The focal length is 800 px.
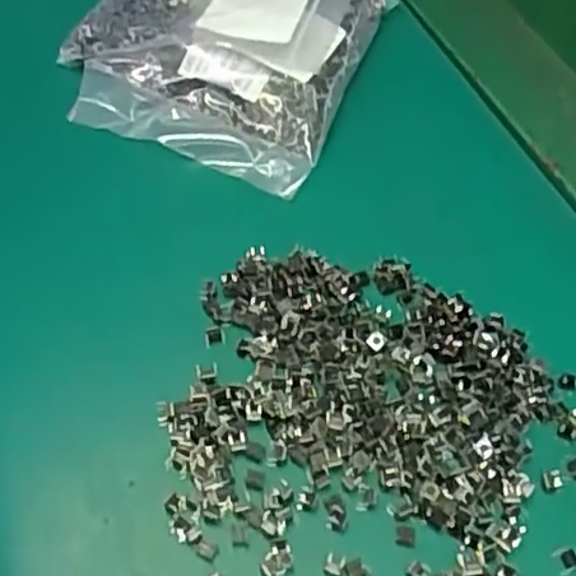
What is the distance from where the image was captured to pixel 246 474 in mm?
297

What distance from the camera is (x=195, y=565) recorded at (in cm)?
27.7

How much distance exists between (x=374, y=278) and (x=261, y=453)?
9.9 centimetres

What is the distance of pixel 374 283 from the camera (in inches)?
13.95

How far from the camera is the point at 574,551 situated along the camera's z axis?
11.24 inches

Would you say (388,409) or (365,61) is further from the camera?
(365,61)

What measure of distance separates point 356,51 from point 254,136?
8.4cm

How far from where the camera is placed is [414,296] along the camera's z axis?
13.64 inches

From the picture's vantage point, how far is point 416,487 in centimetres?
29.4

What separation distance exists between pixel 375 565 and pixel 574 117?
0.271 metres

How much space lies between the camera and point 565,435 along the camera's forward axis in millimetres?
314

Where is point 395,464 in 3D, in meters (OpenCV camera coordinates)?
(0.040, 0.066, 0.299)

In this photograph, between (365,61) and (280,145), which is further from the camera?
(365,61)

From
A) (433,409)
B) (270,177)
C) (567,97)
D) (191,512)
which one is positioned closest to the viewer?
(191,512)

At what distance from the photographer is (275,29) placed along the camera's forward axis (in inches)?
15.65

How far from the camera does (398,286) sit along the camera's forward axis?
0.355 m

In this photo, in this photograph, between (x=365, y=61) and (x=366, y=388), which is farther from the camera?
(x=365, y=61)

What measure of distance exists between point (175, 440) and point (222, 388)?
0.095ft

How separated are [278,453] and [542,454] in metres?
0.101

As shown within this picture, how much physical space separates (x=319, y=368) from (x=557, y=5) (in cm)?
90.9

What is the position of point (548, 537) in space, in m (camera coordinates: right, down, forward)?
(0.094, 0.090, 0.288)

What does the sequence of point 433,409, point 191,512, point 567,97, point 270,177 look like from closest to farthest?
point 191,512 → point 433,409 → point 270,177 → point 567,97

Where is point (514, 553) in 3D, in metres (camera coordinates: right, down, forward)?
(0.080, 0.094, 0.282)
